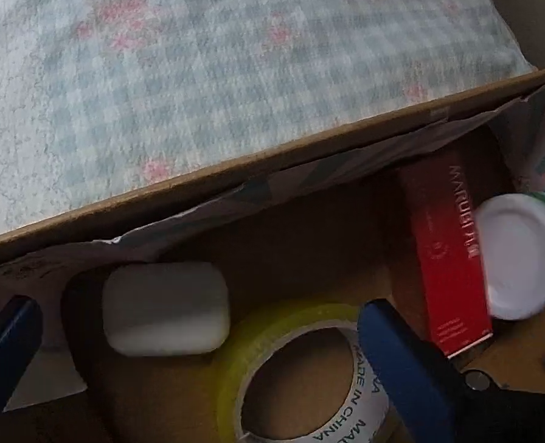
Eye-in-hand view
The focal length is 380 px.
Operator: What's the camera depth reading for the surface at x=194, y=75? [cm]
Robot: 19.4
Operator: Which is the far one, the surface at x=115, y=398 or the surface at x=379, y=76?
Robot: surface at x=379, y=76
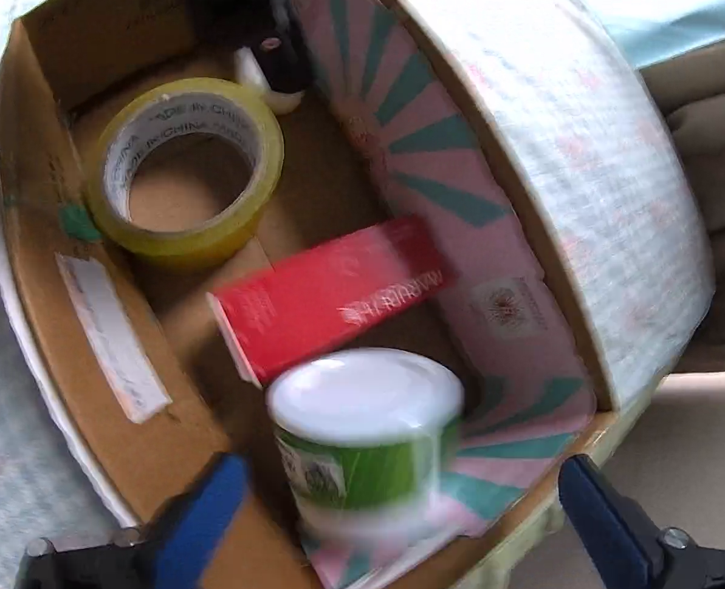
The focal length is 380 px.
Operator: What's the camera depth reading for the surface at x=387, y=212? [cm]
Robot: 20.8
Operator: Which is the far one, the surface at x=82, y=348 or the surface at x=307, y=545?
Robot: surface at x=307, y=545
